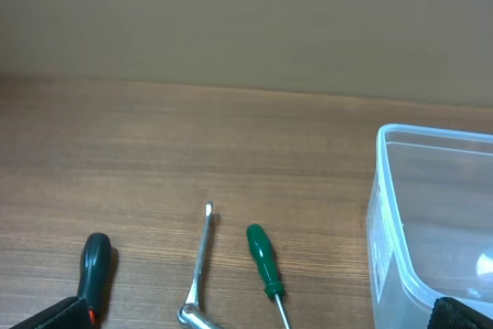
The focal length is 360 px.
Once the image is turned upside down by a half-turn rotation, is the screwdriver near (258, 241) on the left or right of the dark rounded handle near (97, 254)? left
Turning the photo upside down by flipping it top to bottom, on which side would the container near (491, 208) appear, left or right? right
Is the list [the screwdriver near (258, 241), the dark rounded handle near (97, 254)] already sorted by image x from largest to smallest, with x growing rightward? yes
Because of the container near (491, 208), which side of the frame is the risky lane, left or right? right
